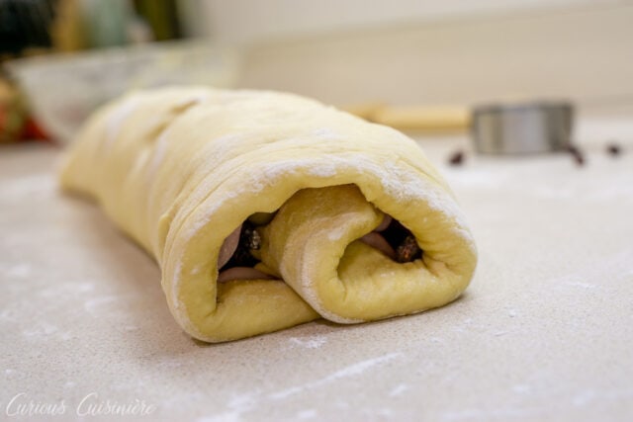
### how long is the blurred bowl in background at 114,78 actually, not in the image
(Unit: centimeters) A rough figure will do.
23 centimeters

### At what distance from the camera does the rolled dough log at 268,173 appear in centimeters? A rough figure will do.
46 centimeters

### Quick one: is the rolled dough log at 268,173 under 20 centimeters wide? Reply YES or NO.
YES

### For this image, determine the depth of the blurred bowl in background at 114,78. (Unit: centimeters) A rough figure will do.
109 centimeters

